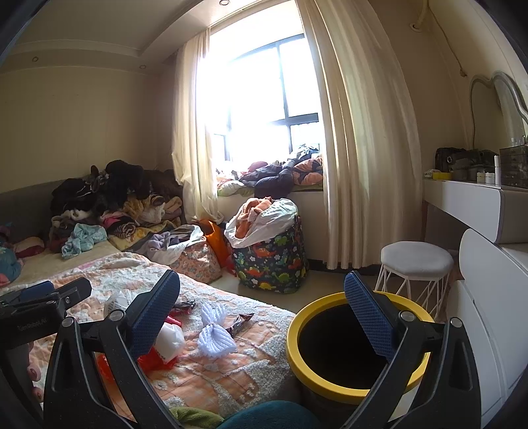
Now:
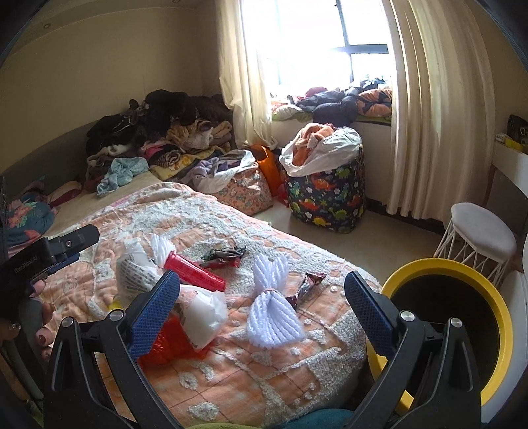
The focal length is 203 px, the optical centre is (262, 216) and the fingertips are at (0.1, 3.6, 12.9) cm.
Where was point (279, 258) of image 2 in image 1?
[219, 306]
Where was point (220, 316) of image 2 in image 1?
[180, 339]
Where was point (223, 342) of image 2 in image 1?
[183, 360]
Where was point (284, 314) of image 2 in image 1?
[221, 335]
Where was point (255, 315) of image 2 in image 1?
[203, 338]
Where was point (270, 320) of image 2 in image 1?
[214, 341]
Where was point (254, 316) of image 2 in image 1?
[203, 339]
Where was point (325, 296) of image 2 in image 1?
[255, 328]
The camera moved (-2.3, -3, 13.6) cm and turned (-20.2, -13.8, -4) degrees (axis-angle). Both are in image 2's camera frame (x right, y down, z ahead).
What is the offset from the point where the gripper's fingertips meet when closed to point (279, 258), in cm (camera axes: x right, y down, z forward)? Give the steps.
Same point in image 1: (219, 306)
Lens distortion: too large to triangulate
Estimated depth ≈ 30.7 cm
Right of the camera ≈ 2.6 cm
Down from the camera ≈ 6.5 cm
Offset = (right, down, depth) − fingertips = (2.6, 6.5, 30.7) − (0.1, 3.6, 12.9) = (2.5, 2.9, 17.8) cm
Between the fingers? no
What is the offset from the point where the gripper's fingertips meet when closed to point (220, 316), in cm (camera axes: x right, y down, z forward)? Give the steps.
Same point in image 1: (180, 339)
Lens distortion: too large to triangulate
Estimated depth ≈ 20.5 cm
Right of the camera ≈ -4.7 cm
Down from the camera ≈ 11.2 cm
Offset = (right, down, depth) − fingertips = (-4.7, 11.2, 20.5) − (0.1, 3.6, 12.9) = (-4.8, 7.6, 7.6) cm
Between the fingers? no
